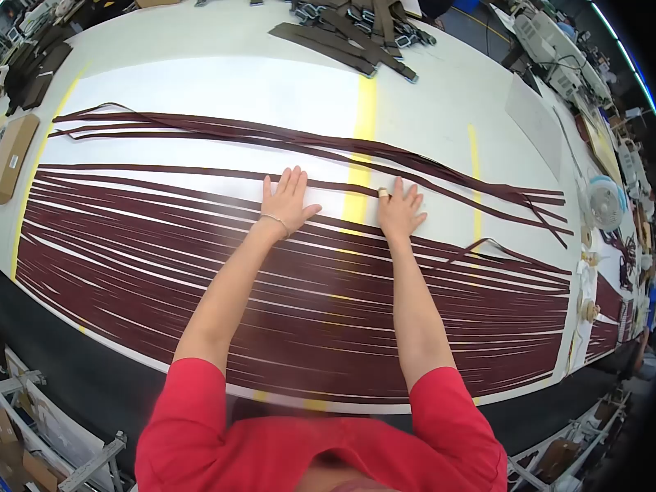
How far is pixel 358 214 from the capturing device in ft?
1.62

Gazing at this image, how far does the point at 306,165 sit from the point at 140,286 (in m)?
0.42

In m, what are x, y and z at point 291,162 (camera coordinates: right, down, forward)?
(-0.070, -0.167, 0.481)

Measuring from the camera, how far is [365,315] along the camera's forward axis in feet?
1.54

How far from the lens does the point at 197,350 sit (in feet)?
0.87

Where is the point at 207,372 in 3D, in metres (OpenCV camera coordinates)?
(-0.132, 0.146, 0.236)

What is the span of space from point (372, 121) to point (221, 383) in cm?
57.6

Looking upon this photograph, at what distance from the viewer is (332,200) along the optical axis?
1.617 feet

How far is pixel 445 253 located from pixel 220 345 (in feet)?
1.52

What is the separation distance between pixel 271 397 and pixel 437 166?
0.61 meters

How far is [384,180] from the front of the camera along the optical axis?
1.665 feet

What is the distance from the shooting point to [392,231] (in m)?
0.45

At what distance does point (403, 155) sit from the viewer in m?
0.52

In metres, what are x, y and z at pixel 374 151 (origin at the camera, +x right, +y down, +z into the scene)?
(0.104, -0.200, 0.513)

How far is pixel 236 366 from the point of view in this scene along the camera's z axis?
0.44 meters

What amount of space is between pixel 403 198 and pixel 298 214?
211 mm

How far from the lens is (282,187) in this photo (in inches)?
18.16
